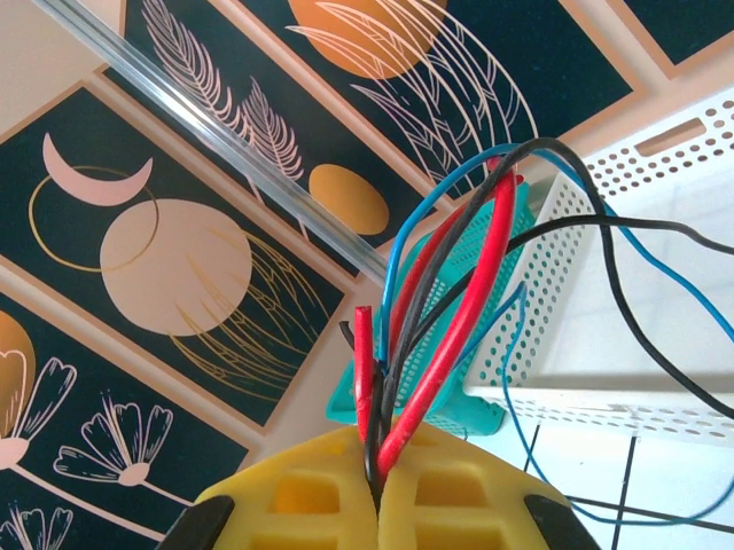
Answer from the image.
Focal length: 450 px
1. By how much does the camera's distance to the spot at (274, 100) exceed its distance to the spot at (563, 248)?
8.3 in more distance.
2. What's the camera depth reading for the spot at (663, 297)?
Its depth is about 16.8 in.
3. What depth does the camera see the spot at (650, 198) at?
I'd estimate 20.7 in.
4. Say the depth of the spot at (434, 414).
It's roughly 17.5 in from the lens.
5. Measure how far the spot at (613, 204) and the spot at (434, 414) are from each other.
Looks like 14.0 in.
